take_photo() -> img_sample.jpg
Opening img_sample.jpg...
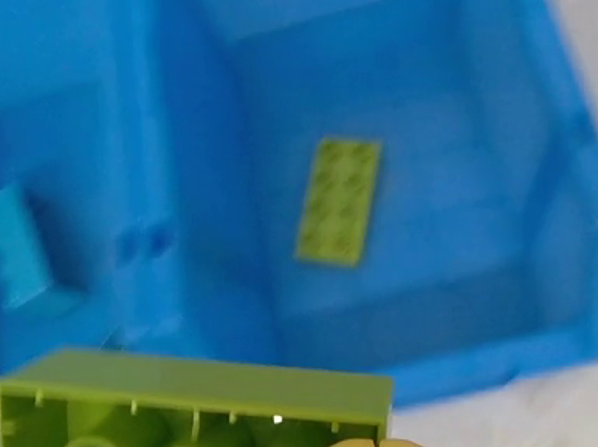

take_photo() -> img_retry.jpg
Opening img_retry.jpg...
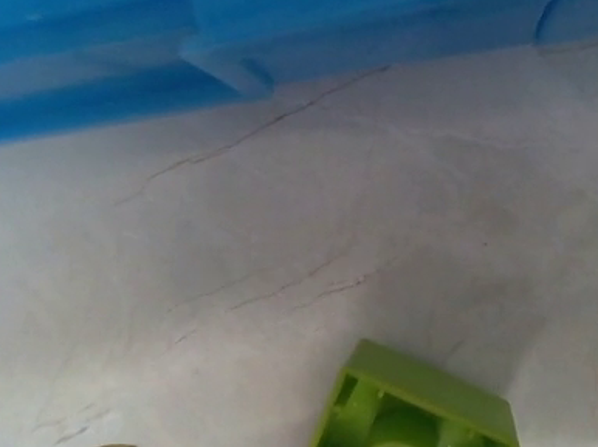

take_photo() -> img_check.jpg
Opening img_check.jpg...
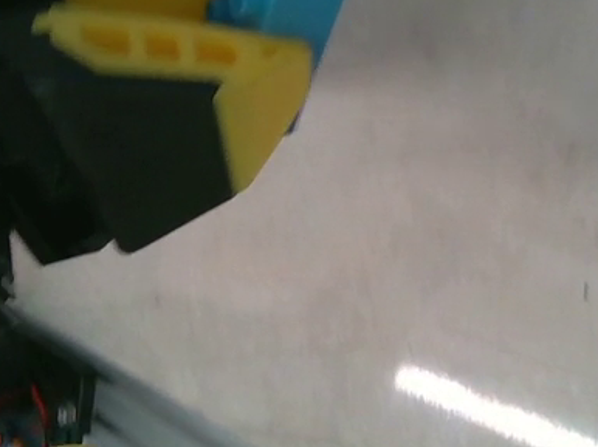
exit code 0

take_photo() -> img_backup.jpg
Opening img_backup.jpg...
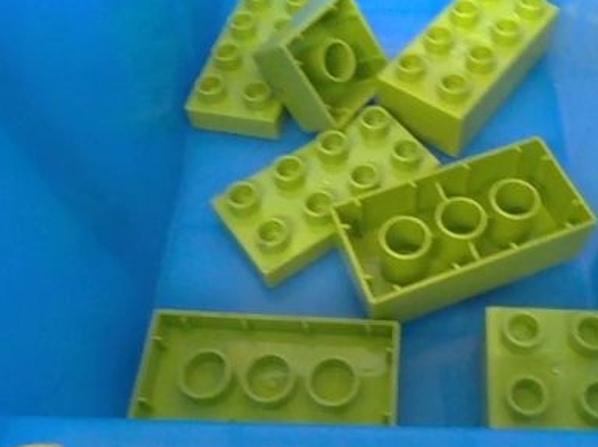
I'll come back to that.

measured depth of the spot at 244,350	6 in
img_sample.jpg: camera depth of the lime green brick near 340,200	12 in
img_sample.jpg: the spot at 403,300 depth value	11 in
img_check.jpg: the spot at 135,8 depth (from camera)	7 in
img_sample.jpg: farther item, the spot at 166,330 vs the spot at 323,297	The spot at 323,297
